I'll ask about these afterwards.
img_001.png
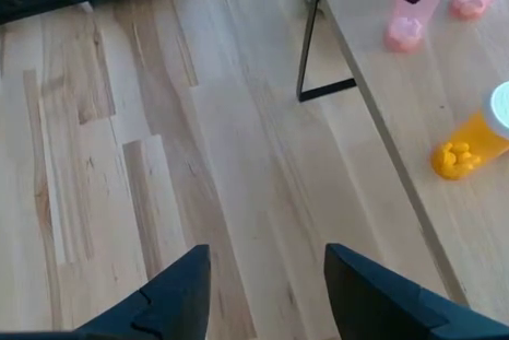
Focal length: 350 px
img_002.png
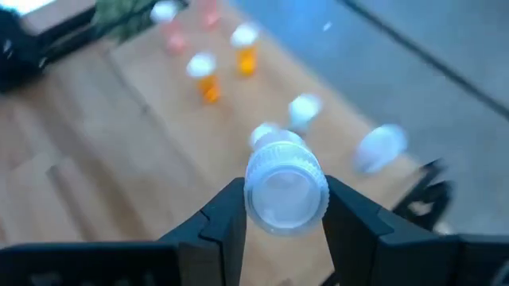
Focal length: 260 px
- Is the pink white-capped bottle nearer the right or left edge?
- Left.
